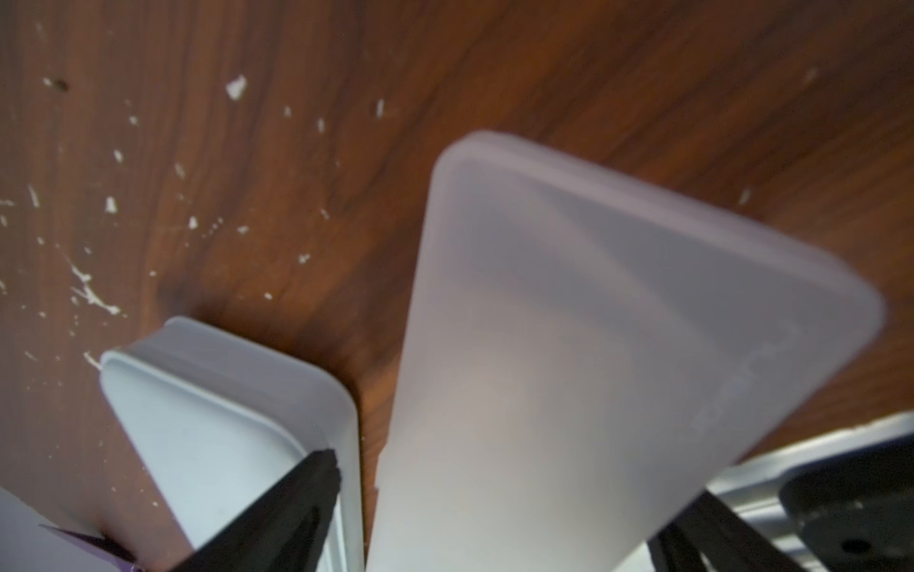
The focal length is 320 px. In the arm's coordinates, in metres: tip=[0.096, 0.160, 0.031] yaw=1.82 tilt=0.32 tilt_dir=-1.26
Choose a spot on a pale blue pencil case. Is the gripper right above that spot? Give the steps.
Pale blue pencil case: pixel (223, 434)
Going straight down, the gripper lands at: (488, 411)
Offset right in the picture ≈ -0.082 m
Offset up in the picture ≈ -0.001 m
Picture right, in the arm's axes = (cos(yaw), sin(yaw)) = (cos(1.82), sin(1.82)) = (-0.247, 0.969)
Picture up, in the arm's axes = (-sin(yaw), cos(yaw)) = (-0.969, -0.247)
Move = offset right × picture right + offset up × picture up = -0.082 × (-0.247, 0.969) + (-0.001) × (-0.969, -0.247) = (0.021, -0.079) m
New position = tip + move = (0.096, 0.160) + (0.021, -0.079) = (0.117, 0.081) m
Length of the move = √(0.021² + (-0.079)²) = 0.082 m
Lined up (within 0.02 m)? 0.082 ≥ 0.02, so no
